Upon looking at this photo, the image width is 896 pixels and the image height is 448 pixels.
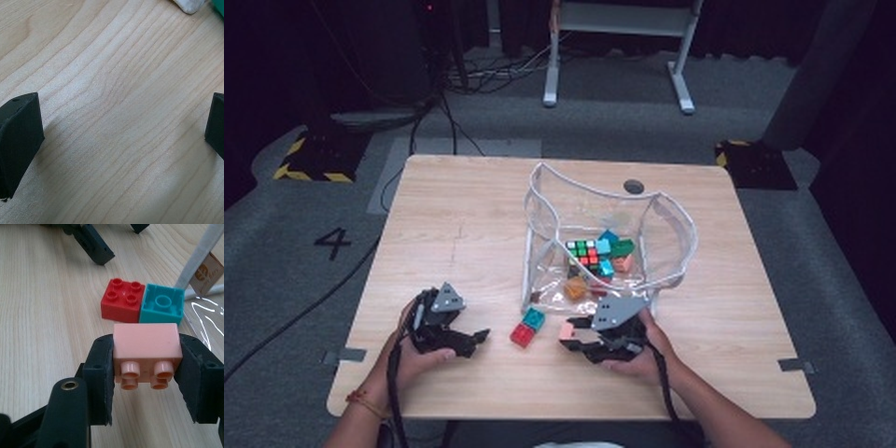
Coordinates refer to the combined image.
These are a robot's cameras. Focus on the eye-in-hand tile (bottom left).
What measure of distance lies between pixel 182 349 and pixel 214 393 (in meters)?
0.021

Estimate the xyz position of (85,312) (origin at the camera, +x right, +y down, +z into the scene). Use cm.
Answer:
(-2.3, -2.1, 18.2)

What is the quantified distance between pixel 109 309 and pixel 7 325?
0.280ft

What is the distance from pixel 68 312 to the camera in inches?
7.18

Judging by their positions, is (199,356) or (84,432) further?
(199,356)

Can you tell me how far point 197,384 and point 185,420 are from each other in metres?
0.073

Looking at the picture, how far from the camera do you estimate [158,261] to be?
0.741 ft

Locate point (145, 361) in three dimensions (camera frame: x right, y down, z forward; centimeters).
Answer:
(1.3, 1.0, 8.0)

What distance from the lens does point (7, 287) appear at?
20.2 cm

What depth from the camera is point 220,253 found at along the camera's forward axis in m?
0.235

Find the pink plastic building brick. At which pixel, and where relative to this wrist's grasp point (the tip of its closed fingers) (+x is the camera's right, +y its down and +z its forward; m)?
(145, 346), offset (-0.004, -0.002, -0.030)

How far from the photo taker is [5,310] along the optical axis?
0.185 meters

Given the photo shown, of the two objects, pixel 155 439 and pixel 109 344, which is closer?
pixel 109 344

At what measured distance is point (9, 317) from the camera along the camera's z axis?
17.9cm

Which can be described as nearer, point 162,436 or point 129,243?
point 162,436

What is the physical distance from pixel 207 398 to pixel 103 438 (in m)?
0.079

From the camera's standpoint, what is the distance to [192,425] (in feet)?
0.412

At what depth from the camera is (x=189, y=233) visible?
0.861 ft
